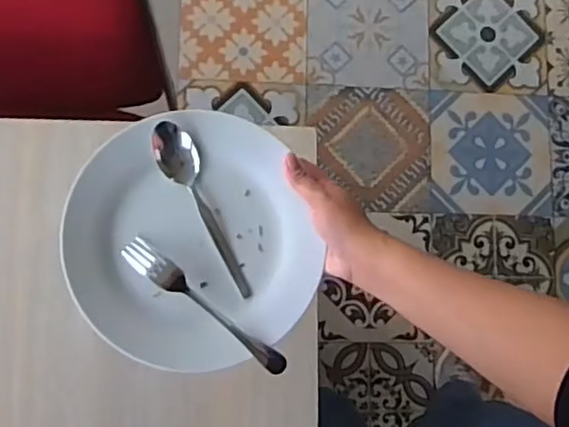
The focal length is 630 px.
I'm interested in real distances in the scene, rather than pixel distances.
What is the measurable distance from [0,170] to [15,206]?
0.143ft

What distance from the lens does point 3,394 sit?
2.219 ft

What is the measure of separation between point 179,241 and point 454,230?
1.04 metres

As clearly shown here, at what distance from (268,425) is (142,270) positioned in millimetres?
258

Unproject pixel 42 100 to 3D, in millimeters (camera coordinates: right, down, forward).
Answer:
(-375, -175, 990)

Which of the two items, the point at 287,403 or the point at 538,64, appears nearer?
the point at 287,403

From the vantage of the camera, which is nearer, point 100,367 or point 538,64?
point 100,367

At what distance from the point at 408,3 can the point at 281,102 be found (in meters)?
0.41

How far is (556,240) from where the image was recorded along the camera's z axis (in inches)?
59.14

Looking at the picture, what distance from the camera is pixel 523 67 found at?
5.086ft

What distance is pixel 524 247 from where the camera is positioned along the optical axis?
58.71 inches

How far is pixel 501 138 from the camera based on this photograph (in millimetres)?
1519

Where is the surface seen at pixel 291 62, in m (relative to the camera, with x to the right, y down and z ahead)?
(0.016, -0.361, 1.511)

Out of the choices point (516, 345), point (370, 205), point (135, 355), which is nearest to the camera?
point (516, 345)

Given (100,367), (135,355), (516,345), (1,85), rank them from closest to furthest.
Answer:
(516,345), (135,355), (100,367), (1,85)

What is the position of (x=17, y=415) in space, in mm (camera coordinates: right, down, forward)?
(-281, 213, 675)

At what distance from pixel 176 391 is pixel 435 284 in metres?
0.34

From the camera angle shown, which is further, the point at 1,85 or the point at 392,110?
the point at 392,110

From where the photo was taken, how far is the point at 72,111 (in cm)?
102.3

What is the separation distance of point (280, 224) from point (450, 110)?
3.438ft

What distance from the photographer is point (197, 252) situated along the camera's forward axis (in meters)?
0.58

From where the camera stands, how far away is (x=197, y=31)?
150.2 centimetres

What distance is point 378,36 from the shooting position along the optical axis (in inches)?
60.28
